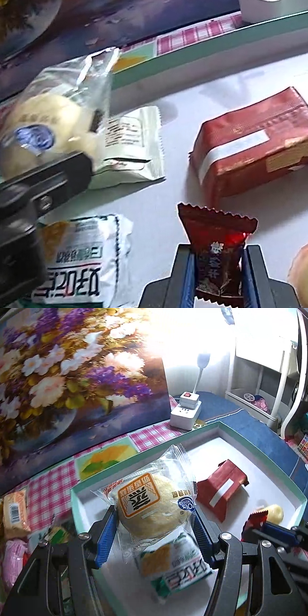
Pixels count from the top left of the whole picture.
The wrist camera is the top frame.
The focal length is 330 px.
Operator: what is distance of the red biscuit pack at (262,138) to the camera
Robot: 16.3 centimetres.
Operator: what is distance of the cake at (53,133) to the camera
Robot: 14.8 centimetres.
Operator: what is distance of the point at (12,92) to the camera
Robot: 40.5 centimetres.
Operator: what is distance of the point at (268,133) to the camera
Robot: 16.3 centimetres.
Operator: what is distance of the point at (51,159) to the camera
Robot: 14.1 centimetres.
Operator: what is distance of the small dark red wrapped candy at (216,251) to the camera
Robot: 10.8 centimetres.
